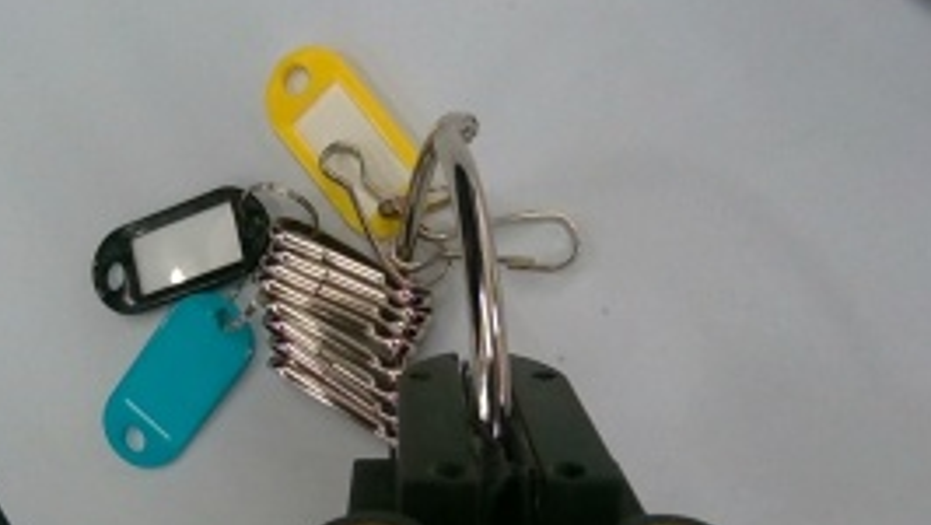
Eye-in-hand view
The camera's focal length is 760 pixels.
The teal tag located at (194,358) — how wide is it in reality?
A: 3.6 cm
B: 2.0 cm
B
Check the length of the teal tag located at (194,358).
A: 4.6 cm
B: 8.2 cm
A
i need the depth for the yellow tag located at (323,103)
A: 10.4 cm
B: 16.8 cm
B
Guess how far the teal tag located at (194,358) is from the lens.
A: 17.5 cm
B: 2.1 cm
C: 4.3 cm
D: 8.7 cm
A
